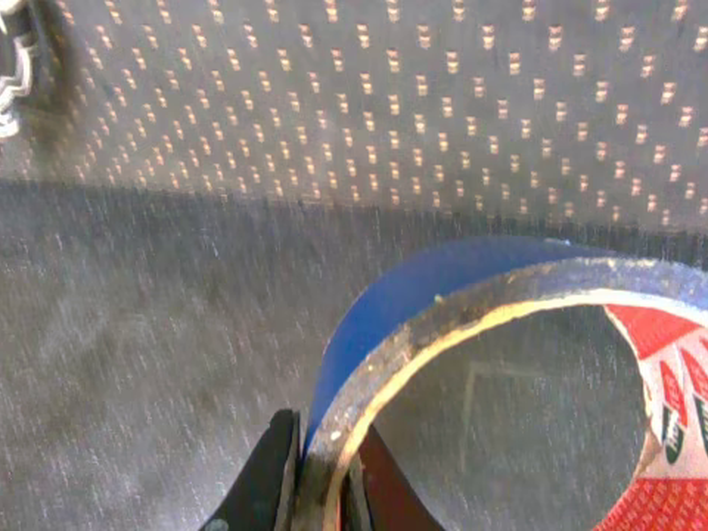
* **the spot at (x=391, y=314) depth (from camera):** 3.1 inches
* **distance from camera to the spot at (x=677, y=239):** 11.1 inches
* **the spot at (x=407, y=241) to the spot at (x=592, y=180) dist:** 4.2 inches
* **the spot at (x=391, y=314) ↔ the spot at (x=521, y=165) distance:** 8.9 inches
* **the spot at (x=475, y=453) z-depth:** 9.9 inches
